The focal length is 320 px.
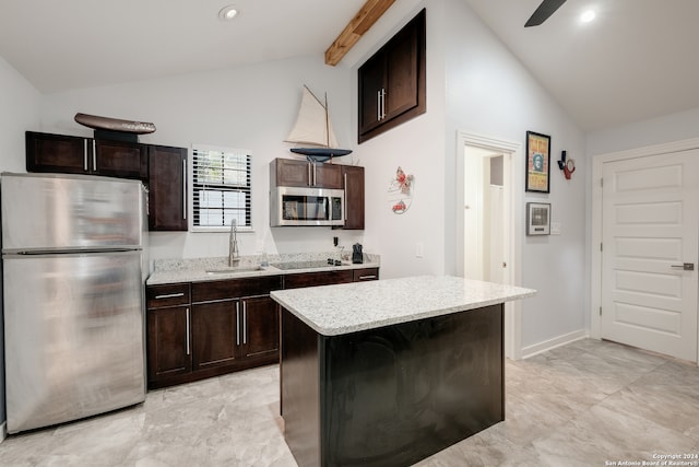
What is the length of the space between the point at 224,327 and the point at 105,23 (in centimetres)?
239

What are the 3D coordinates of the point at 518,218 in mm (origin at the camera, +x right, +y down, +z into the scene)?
(1687, -153, 3195)

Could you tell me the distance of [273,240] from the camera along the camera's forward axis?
12.2 feet

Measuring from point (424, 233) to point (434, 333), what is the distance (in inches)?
48.7

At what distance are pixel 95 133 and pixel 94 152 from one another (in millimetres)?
207

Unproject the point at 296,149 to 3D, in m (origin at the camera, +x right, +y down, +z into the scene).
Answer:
(-0.61, -0.97, 3.69)

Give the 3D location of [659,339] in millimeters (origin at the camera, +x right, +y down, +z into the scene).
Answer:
(3225, 1104, 3330)

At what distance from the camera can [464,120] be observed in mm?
2805

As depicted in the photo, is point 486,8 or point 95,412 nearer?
point 95,412

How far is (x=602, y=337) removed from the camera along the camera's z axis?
12.4ft

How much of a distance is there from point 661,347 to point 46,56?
5.98 meters

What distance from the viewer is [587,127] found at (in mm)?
3771

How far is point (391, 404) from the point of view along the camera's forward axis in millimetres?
1709

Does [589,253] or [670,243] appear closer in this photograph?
[670,243]

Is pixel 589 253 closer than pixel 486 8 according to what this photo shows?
No

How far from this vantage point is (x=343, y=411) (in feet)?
5.13

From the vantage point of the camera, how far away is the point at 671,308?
3256 mm

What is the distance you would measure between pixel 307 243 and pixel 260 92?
5.95 ft

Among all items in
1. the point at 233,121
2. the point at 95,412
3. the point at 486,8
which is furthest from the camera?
the point at 233,121

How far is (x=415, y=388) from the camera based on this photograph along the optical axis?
1.79 meters

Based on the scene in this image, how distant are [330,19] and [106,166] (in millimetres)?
2443

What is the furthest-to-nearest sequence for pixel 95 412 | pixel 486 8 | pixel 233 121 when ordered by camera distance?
pixel 233 121 → pixel 486 8 → pixel 95 412

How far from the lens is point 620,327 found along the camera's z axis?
363cm
